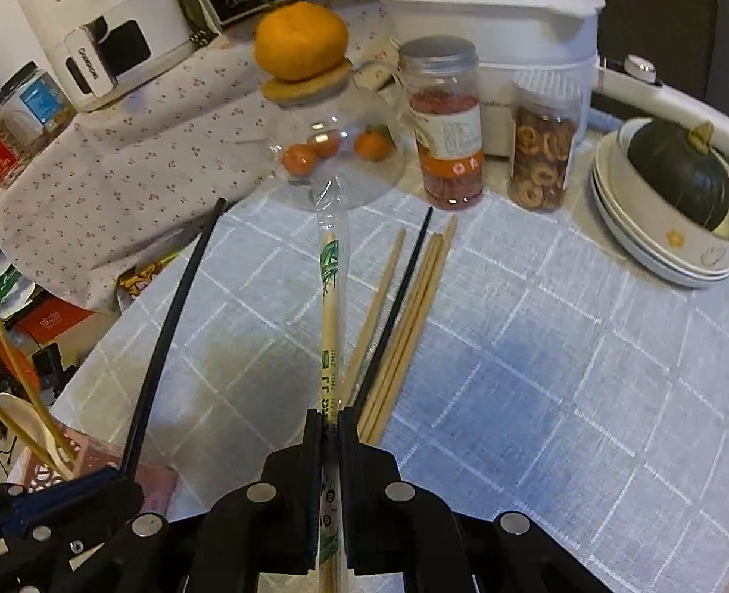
In this photo, of point (455, 31) and point (87, 451), the one closer to the camera is point (87, 451).
The estimated depth of point (371, 190) from the camera is 36.0 cm.
Between point (249, 353) and point (96, 127), the lens is nearest to point (249, 353).
A string stretched from point (175, 490) to point (96, 127) would measure 53.2 cm.
In the real scene, point (150, 550) and point (371, 190) are separated by 35.1 cm, point to point.
The z-distance from the camera to point (175, 490) is 23.5 cm.
Relative to the camera, point (150, 550) sits at a depth of 5.0 cm.
